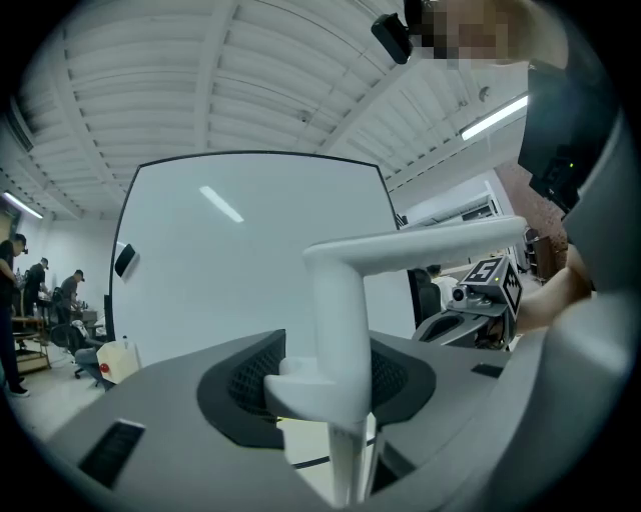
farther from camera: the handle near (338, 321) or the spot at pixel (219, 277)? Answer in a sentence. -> Out of the handle near (338, 321) and the spot at pixel (219, 277), the one further from the camera is the spot at pixel (219, 277).
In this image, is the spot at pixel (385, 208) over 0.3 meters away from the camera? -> yep
